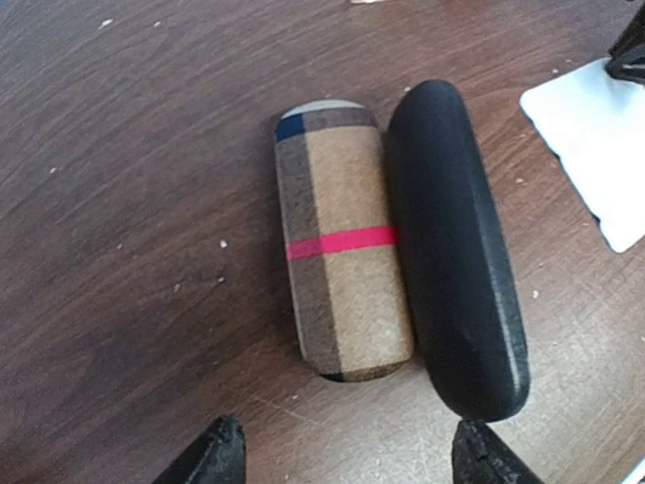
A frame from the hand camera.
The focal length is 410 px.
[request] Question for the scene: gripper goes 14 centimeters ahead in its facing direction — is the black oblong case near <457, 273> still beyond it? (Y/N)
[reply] N.
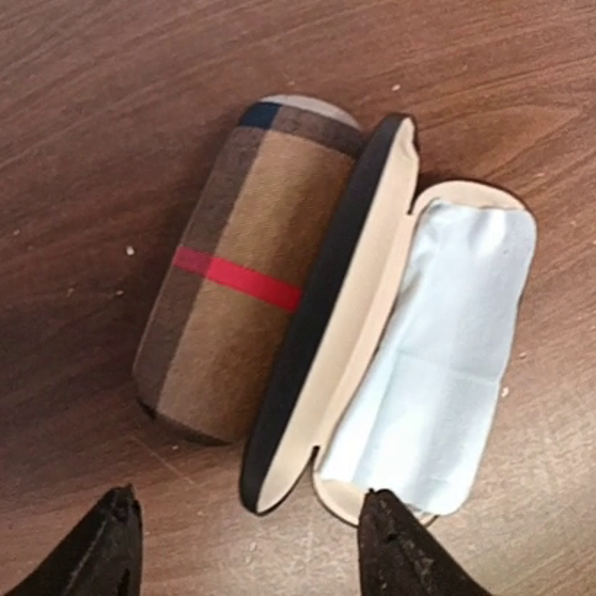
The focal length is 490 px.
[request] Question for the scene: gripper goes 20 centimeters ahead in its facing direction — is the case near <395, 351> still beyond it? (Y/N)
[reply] N.
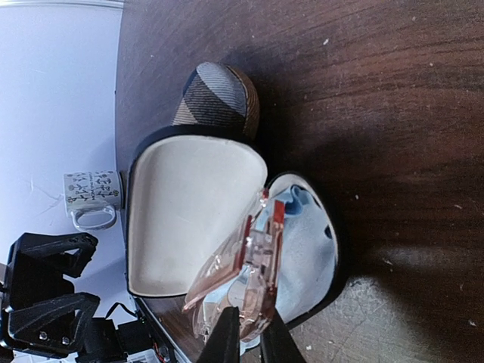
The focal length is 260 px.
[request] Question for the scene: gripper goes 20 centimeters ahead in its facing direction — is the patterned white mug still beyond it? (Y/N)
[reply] Y.
